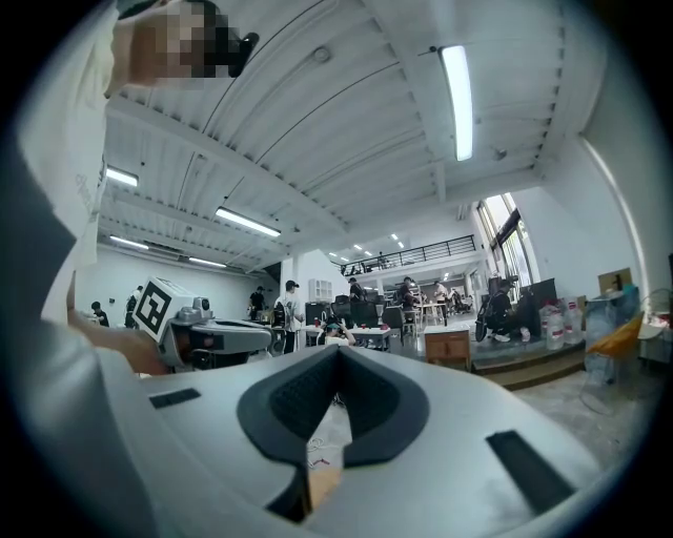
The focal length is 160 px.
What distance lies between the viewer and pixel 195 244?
366.8 cm

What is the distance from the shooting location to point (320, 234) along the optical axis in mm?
4053

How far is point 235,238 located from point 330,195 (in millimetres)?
2576

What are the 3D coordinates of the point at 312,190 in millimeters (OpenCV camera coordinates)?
(-409, -1184, 2483)

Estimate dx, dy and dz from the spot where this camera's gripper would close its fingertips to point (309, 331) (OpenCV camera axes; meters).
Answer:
(-0.623, 1.508, 3.282)

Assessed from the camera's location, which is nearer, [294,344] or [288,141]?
[288,141]

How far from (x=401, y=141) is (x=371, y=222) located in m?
1.846

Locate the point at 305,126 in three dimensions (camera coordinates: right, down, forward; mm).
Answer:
(-349, -1474, 1401)

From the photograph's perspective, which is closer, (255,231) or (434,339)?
(434,339)

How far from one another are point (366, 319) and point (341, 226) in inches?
84.69

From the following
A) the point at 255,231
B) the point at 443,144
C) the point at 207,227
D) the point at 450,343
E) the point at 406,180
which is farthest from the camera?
the point at 255,231

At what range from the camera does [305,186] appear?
237.9 cm

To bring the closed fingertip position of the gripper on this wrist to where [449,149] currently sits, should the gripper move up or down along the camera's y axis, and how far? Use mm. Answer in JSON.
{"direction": "up", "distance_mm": 1563}

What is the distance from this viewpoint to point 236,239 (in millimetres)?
3499

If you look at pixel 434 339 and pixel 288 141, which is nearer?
pixel 288 141

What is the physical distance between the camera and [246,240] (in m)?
3.731

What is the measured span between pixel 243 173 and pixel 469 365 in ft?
13.372

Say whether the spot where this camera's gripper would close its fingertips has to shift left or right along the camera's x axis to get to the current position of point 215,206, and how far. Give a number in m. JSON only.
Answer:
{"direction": "left", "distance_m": 2.330}

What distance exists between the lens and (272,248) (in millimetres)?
4369

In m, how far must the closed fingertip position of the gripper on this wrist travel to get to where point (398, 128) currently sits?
2.198

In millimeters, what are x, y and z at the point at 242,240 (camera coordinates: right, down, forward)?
(-2393, -559, 3638)

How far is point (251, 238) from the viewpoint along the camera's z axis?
3.842m

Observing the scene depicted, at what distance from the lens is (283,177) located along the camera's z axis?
211.9 cm

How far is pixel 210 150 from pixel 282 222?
2.125 metres

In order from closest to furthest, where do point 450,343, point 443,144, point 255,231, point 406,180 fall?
point 443,144
point 450,343
point 406,180
point 255,231

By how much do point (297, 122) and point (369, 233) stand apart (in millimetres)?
2553

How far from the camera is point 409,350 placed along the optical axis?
2697mm
